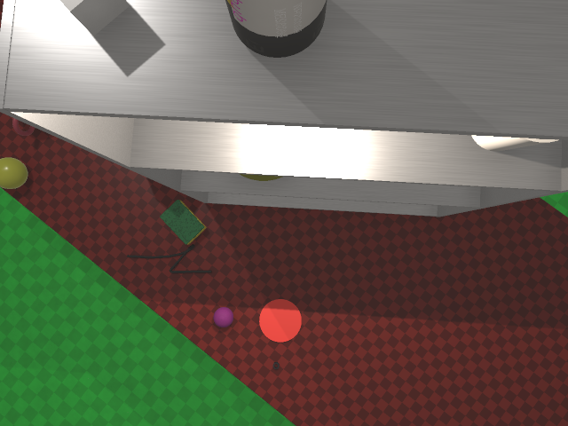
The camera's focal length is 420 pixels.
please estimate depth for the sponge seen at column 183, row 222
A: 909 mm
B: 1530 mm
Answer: A
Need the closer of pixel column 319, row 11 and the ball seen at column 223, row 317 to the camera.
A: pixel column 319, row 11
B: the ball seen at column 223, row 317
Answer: A
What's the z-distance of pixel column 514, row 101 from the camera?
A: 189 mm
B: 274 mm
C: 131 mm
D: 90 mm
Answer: B
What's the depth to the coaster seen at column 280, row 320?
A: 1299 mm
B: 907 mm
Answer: B
